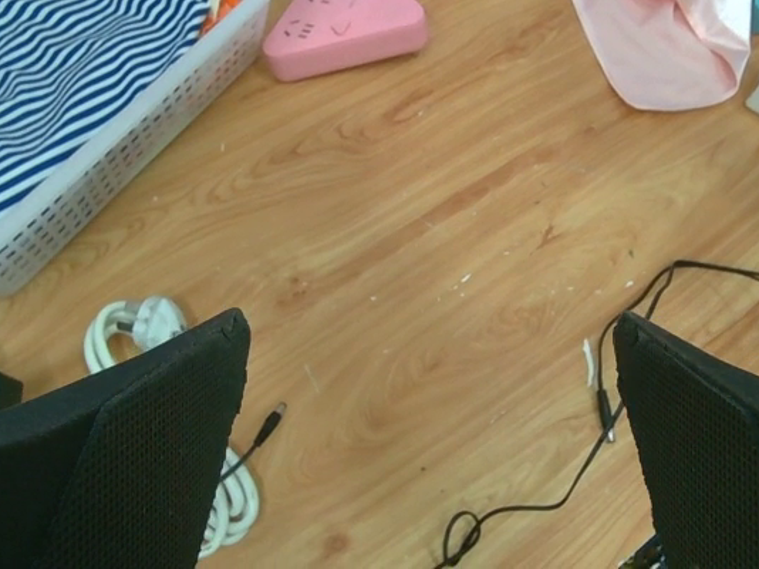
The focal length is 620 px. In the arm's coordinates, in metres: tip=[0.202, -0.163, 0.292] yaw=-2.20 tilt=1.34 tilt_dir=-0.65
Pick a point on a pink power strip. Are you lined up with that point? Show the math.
Pink power strip: at (354, 20)
Where the gripper would land, going straight down: (400, 453)
Offset right in the image ≈ -0.050 m
Offset up in the image ≈ 0.329 m
Image right, in the arm's axes = (cos(yaw), sin(yaw)) = (cos(-2.20), sin(-2.20)) = (-0.589, -0.808)
Image up, in the arm's axes = (-sin(yaw), cos(yaw)) = (0.808, -0.589)
Move = offset right × image right + offset up × image up = -0.050 × (-0.589, -0.808) + 0.329 × (0.808, -0.589) = (0.295, -0.153) m
New position = tip + move = (0.202, -0.163) + (0.295, -0.153) = (0.497, -0.316) m
Length of the move = √(0.295² + (-0.153)²) = 0.332 m
Lined up (within 0.02 m)? 0.332 ≥ 0.02, so no
